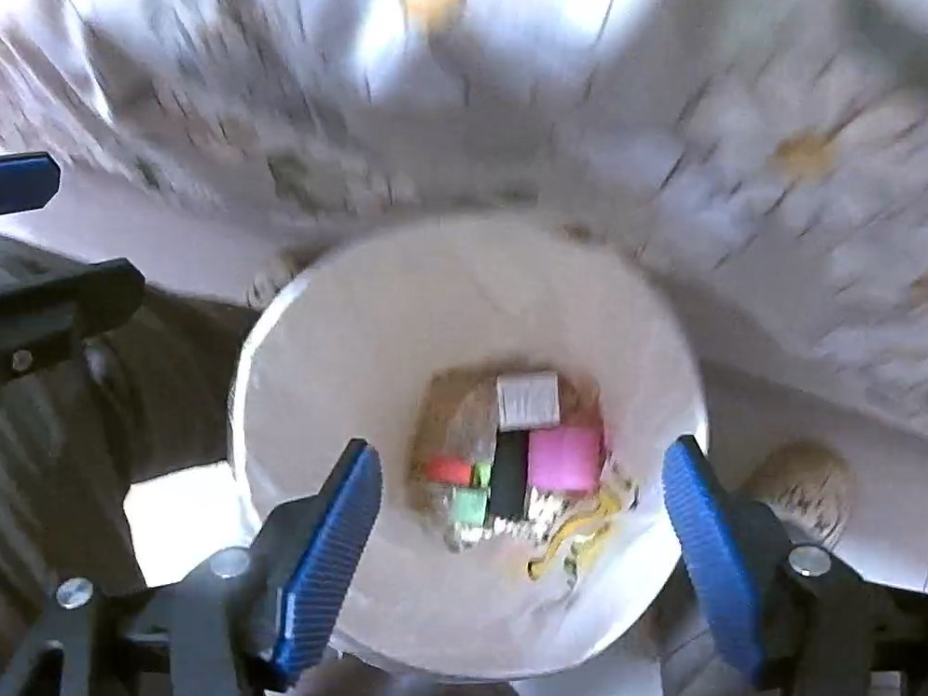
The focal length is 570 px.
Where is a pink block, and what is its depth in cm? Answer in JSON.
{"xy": [564, 461], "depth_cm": 48.1}
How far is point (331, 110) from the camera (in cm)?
16.0
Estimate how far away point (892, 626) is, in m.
0.063
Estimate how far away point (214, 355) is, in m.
0.406
